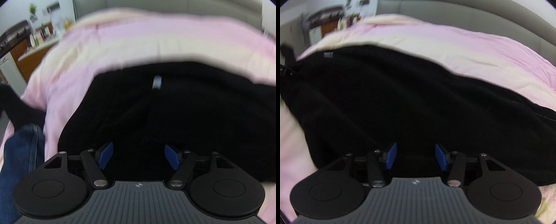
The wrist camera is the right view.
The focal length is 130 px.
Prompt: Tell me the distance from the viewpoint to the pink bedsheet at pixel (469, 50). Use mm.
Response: About 441 mm.

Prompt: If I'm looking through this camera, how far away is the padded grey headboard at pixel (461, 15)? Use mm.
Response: The padded grey headboard at pixel (461, 15) sits about 747 mm away.

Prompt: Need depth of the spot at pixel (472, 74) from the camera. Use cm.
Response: It's about 31.3 cm away.

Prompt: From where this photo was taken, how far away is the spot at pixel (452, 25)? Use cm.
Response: Roughly 80.5 cm from the viewpoint.

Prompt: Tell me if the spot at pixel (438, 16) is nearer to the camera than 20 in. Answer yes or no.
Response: No

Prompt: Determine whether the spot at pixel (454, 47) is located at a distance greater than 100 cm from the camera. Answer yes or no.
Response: No

